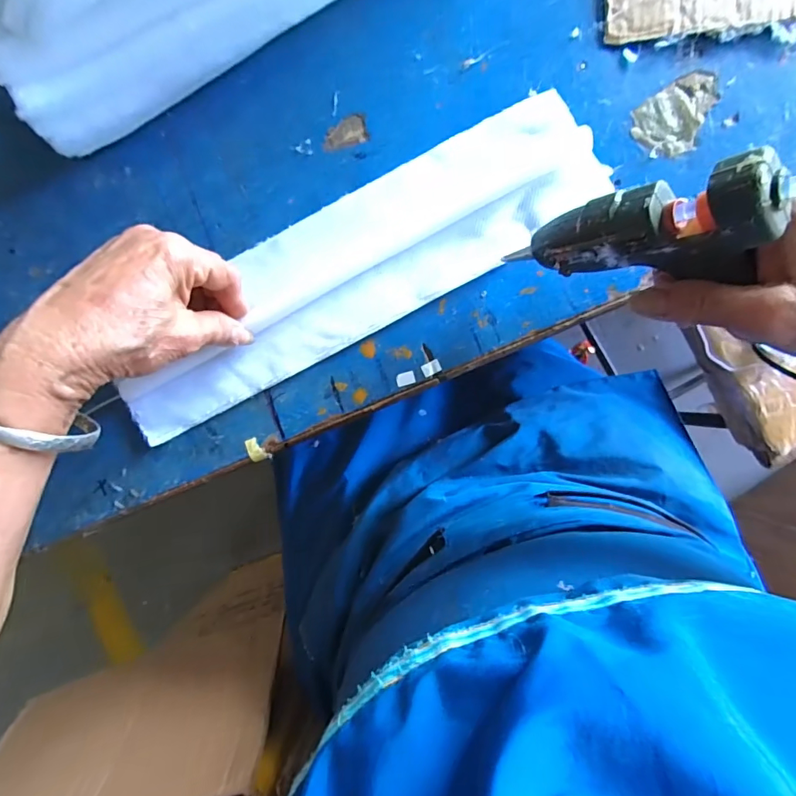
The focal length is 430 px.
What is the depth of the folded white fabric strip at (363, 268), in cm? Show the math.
Endpoints: (119, 397), (592, 136)
True span ≈ 35.9 cm
Span in pixels = √((592 − 119)² + (397 − 136)²) = 540 px
Distance = focal length × true span ÷ span in pixels = 430 × 35.9 ÷ 540 = 28.6 cm
